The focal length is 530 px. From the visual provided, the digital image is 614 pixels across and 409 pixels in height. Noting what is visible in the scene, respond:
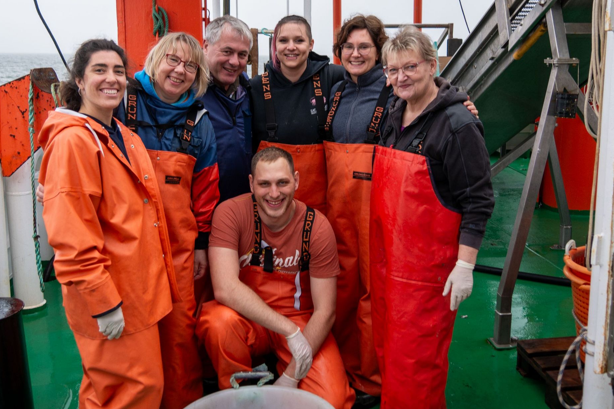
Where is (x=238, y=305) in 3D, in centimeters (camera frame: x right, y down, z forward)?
(-33, 50, 257)

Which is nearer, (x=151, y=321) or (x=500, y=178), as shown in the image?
(x=151, y=321)

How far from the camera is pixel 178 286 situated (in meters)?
2.55

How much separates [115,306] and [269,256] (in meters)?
0.95

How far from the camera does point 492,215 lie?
7026 mm

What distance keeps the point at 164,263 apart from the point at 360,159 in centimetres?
116

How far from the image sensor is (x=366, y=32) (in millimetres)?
2871

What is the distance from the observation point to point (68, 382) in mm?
3078

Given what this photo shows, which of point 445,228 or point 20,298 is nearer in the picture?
point 445,228

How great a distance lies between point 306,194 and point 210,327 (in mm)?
972

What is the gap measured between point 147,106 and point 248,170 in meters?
0.75

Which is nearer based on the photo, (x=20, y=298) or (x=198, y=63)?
(x=198, y=63)

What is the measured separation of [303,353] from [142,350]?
736 mm

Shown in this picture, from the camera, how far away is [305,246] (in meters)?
2.74

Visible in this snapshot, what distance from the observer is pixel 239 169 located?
302cm

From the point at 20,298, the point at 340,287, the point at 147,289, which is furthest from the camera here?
the point at 20,298

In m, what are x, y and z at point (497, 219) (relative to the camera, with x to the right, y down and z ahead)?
(2.45, 0.19, 6.83)

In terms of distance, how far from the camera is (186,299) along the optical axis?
257 centimetres

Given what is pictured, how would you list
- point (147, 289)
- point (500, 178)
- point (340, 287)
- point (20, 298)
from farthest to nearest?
point (500, 178) > point (20, 298) > point (340, 287) > point (147, 289)

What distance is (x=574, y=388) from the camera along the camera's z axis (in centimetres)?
274

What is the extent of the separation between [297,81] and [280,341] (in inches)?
59.3

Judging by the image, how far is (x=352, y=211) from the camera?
287 cm

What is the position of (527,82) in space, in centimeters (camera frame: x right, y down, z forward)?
(182, -101, 441)
